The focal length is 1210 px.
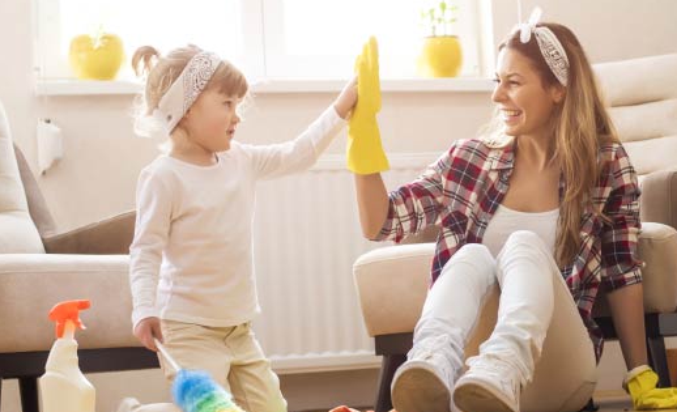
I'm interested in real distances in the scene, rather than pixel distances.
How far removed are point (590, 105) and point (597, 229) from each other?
9.0 inches

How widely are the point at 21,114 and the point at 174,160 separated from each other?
1.35 metres

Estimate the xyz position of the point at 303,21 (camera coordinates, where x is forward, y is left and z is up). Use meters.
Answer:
(3.86, 0.11, 0.59)

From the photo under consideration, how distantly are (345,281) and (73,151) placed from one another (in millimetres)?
867

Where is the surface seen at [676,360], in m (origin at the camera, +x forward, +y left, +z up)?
(3.24, -0.91, -0.42)

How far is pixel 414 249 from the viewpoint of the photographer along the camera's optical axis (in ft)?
8.63

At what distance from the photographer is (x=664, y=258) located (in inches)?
96.6

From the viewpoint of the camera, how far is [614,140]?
222 centimetres

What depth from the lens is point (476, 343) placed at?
6.85 ft

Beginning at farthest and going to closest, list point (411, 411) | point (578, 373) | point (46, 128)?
point (46, 128)
point (578, 373)
point (411, 411)

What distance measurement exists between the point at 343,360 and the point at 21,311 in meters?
1.34

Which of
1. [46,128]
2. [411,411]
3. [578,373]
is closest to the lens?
[411,411]

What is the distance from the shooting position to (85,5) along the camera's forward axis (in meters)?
3.70

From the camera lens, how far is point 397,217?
2.13m

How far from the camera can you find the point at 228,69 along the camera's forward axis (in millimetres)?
2299

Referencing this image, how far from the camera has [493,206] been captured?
2180mm

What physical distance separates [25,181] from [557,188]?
5.14ft

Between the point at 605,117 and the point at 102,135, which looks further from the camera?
the point at 102,135

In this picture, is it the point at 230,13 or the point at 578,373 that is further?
the point at 230,13

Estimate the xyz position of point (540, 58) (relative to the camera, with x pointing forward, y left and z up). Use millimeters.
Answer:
(2240, -377, 276)

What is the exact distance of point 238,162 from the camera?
2319 mm

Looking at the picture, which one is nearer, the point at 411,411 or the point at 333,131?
the point at 411,411

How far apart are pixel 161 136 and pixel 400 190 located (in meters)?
1.50
